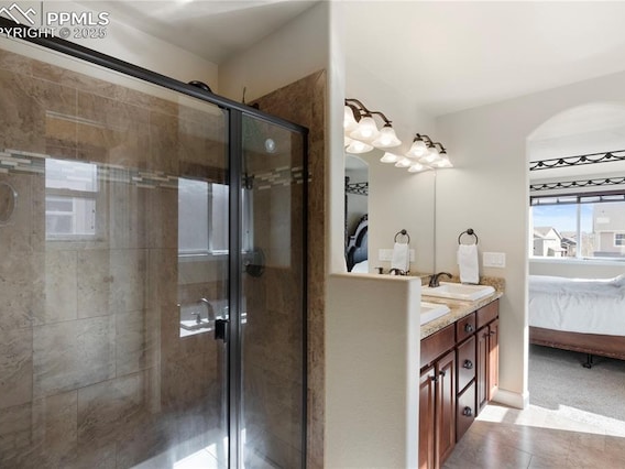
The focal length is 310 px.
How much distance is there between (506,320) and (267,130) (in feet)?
8.20

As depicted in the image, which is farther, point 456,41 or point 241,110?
point 456,41

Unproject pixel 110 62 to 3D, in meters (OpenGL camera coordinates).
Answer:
(-0.71, 0.60, -1.13)

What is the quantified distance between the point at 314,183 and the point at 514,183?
1990 millimetres

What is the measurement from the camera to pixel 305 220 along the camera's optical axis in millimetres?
1682

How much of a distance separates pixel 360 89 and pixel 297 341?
170 cm

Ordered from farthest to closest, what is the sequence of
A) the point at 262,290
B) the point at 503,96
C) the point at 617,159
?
1. the point at 617,159
2. the point at 503,96
3. the point at 262,290

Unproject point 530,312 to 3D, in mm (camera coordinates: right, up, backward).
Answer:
(2523, -893, -3539)

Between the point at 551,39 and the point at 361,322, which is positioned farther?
the point at 551,39

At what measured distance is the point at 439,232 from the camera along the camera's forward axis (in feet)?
9.92

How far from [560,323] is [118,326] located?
13.5 feet

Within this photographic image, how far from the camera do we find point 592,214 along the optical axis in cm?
514

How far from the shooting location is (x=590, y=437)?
213 centimetres

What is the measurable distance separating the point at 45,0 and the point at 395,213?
2441mm

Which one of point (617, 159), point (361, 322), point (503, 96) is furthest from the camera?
point (617, 159)

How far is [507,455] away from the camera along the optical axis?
200 centimetres

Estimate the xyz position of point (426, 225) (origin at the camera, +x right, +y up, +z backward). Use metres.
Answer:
(1.10, 0.09, -2.99)

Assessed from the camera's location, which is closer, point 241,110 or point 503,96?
point 241,110

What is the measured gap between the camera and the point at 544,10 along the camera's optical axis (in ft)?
5.23

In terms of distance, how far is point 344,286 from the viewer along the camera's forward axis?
149 centimetres

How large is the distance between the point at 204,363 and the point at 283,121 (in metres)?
1.46

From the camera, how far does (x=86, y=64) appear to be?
1551 mm

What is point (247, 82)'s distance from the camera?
1.99m
